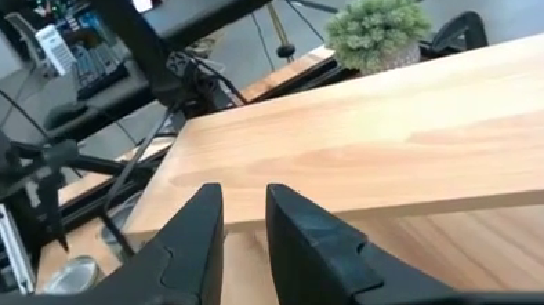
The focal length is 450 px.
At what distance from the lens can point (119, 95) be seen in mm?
1025

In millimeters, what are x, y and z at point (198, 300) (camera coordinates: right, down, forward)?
(-10, 19, 58)

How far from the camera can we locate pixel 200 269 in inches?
2.55

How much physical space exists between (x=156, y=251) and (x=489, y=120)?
336mm

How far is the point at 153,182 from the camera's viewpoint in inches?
18.36

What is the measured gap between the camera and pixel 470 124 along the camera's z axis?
35.7 cm

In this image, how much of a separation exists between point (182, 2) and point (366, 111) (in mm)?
938

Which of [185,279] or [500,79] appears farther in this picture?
[500,79]

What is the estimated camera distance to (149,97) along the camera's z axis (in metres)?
1.041

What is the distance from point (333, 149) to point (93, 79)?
0.932 metres

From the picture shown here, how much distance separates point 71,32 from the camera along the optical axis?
327.6 centimetres

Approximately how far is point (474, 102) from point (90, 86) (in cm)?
98.9

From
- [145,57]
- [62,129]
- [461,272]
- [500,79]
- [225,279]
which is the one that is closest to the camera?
[500,79]

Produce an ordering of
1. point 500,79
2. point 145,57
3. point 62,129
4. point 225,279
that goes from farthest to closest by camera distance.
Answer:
1. point 62,129
2. point 145,57
3. point 225,279
4. point 500,79

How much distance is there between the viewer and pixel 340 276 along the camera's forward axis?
2.61 inches

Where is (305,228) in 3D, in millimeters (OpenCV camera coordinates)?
(6, 13, 82)

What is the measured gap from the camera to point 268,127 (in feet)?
1.548

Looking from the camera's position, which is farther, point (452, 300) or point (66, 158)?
point (66, 158)

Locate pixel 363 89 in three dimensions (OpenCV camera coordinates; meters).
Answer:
(0.089, -0.064, 0.460)

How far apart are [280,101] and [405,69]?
0.132 meters

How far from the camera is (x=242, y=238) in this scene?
577mm

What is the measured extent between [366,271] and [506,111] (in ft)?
1.088
